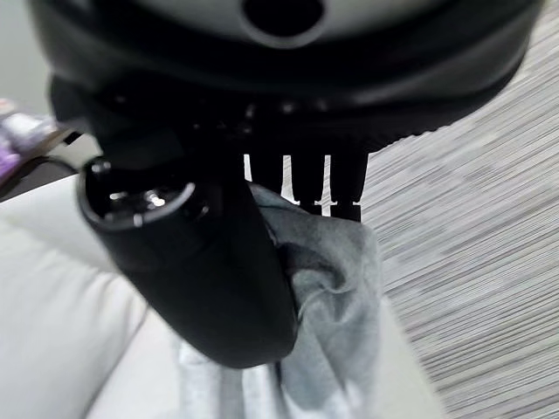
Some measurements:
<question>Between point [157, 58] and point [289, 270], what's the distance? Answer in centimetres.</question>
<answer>approximately 6.8 cm</answer>
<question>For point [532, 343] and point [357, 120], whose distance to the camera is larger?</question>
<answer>point [532, 343]</answer>
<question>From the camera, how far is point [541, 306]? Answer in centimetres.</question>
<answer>approximately 51.4 cm</answer>
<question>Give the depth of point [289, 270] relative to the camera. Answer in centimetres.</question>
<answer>approximately 9.0 cm</answer>
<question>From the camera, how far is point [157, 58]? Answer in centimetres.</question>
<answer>approximately 4.7 cm</answer>
